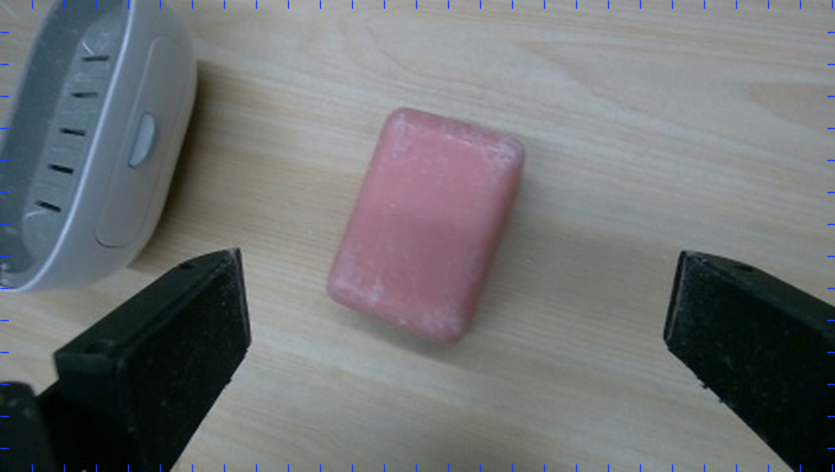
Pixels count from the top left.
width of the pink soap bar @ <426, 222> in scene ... 51mm
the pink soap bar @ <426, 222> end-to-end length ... 72mm
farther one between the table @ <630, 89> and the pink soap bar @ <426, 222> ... The table
